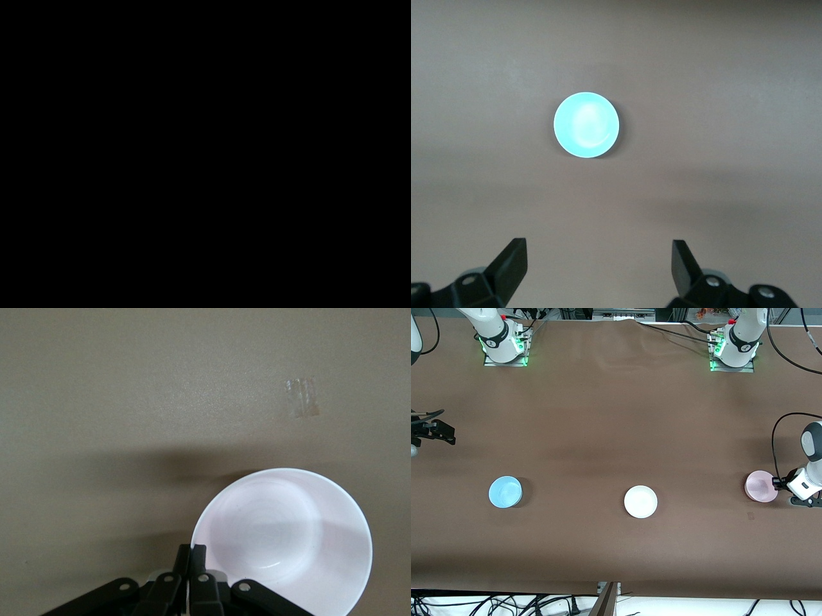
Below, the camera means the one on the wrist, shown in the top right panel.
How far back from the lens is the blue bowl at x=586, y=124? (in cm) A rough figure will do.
49 centimeters
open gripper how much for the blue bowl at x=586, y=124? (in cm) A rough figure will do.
12 centimeters
